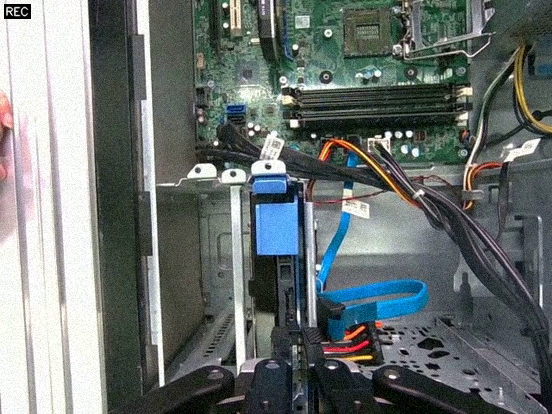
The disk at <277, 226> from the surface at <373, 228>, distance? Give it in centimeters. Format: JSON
{"answer_cm": 18.2}

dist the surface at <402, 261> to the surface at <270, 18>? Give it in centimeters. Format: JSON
{"answer_cm": 24.1}

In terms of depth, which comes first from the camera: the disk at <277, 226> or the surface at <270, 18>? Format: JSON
{"answer": "disk at <277, 226>"}

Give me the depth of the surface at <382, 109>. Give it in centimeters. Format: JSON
{"answer_cm": 30.1}

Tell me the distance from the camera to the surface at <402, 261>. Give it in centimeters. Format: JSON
{"answer_cm": 32.9}

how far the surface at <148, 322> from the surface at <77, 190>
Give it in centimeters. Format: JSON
{"answer_cm": 24.0}

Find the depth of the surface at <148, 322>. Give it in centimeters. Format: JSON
{"answer_cm": 17.0}

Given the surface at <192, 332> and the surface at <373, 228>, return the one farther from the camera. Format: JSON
{"answer": "surface at <373, 228>"}

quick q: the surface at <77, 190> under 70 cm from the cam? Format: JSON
{"answer": true}

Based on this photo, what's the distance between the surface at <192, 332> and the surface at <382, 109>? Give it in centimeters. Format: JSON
{"answer_cm": 25.0}

